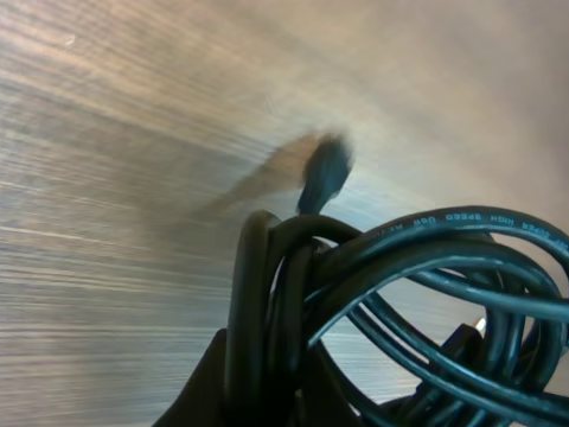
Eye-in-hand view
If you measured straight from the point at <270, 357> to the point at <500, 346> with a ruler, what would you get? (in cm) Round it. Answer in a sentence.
As the crow flies, the point at <270, 357> to the point at <500, 346> is 8 cm.
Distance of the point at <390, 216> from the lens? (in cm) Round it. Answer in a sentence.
Measured from the camera, the point at <390, 216> is 23 cm away.
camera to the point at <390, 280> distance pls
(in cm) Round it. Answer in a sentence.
The camera is separated from the point at <390, 280> by 10 cm.
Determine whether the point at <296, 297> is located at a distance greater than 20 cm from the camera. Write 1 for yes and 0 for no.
0
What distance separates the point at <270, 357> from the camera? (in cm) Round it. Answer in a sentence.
In camera coordinates, the point at <270, 357> has a depth of 8 cm.
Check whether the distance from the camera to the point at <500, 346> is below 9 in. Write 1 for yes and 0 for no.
1
